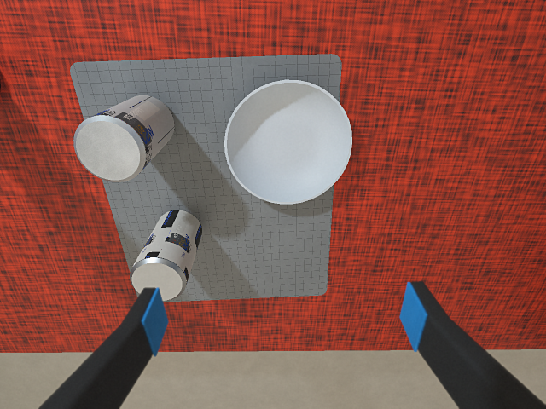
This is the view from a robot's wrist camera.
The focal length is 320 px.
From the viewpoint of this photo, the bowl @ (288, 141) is 42.2 centimeters away.
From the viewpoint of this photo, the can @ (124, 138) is 29.5 centimeters away.
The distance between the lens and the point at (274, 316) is 57.6 centimeters.
